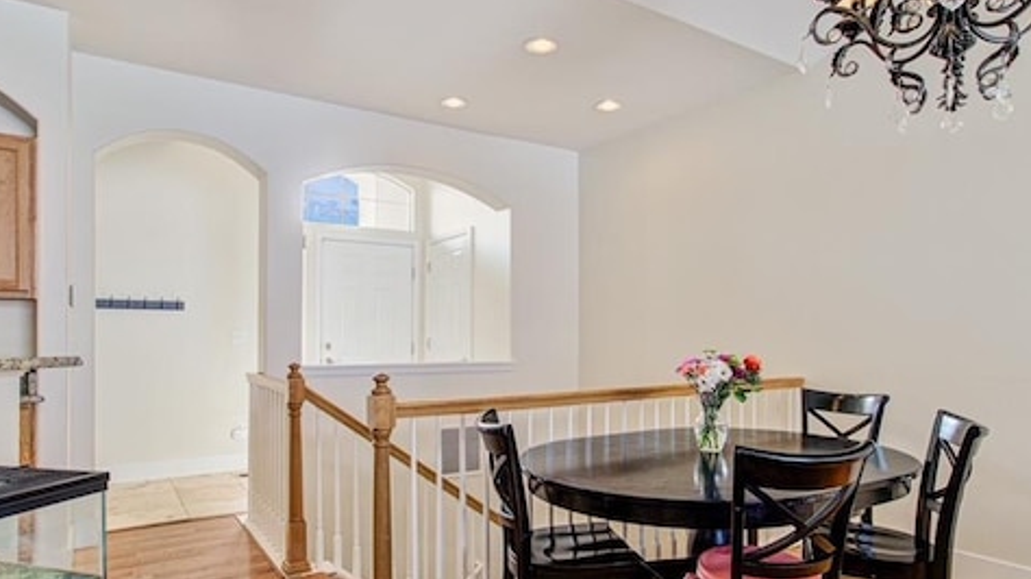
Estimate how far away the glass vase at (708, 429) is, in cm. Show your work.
Edge pixels: (711, 408), (711, 454)
Real size: about 19.0 cm
Apparent size = 454 - 408 = 46 px
Focal length: about 630 px
Distance = focal length * real size / apparent size = 630 * 19.0 / 46 = 260.2 cm
